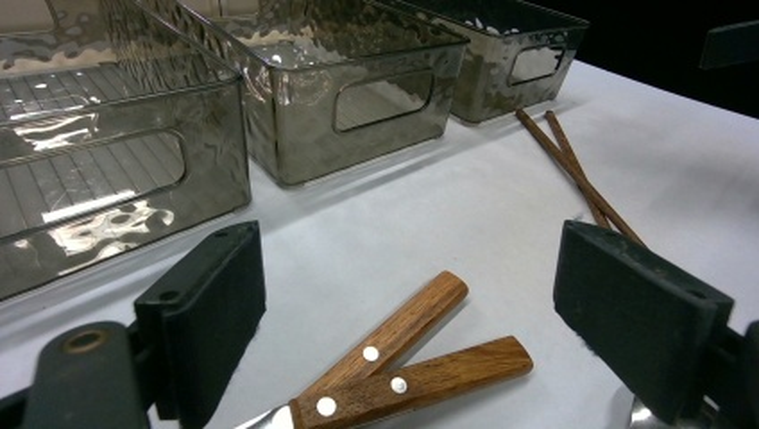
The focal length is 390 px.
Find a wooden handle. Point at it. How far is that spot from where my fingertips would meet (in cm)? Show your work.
Where the fingertips would meet: pixel (412, 240), depth: about 11.4 cm
Wooden handle: pixel (425, 308), depth: about 17.2 cm
Forward = object depth - fingertip depth = 17.2 - 11.4 = 5.8 cm
Right of the fingertips: about 1.1 cm
Down from the fingertips: about 3.4 cm
Straight-line distance = sqrt(forward^2 + right^2 + down^2) = sqrt(5.8^2 + 1.1^2 + 3.4^2) = 6.8 cm
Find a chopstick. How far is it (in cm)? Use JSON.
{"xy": [570, 165], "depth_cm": 29.7}
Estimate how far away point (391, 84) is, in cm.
25.2
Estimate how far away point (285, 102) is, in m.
0.206
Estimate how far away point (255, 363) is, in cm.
15.4
